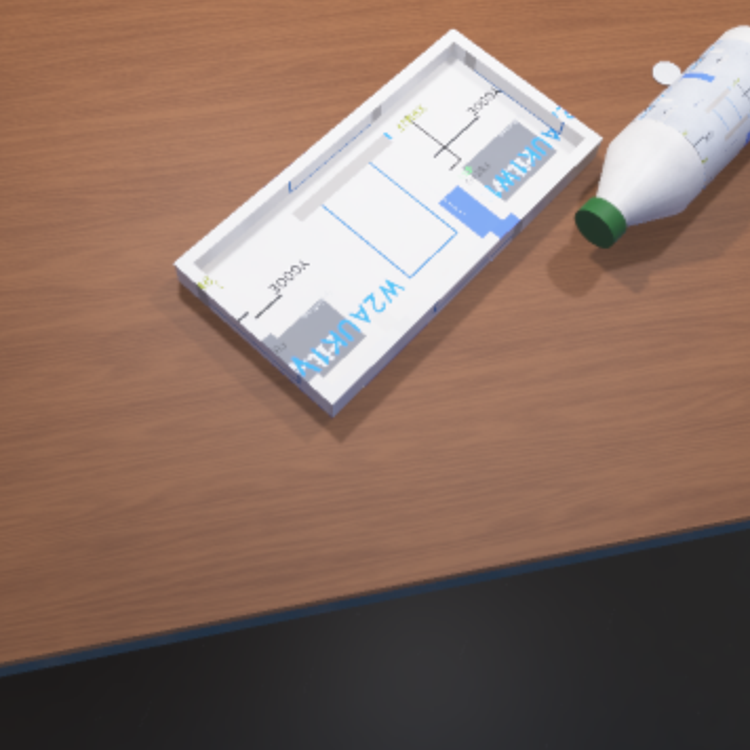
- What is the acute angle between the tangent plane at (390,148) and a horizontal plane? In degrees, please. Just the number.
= 0
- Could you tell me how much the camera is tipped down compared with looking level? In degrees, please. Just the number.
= 67
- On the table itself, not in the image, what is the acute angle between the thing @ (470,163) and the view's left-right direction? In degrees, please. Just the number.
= 47
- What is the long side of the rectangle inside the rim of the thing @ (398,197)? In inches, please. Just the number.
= 9
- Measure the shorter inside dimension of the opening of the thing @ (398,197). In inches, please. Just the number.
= 4
